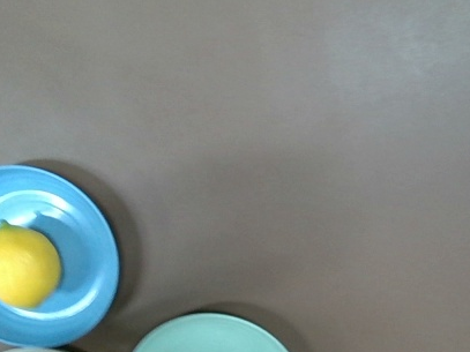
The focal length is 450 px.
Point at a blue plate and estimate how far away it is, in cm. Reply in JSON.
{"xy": [23, 195], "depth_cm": 46.1}
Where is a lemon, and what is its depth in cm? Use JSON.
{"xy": [21, 263], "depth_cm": 42.2}
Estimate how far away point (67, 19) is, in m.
0.434
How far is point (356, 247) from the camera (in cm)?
47.3
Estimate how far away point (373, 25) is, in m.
0.428
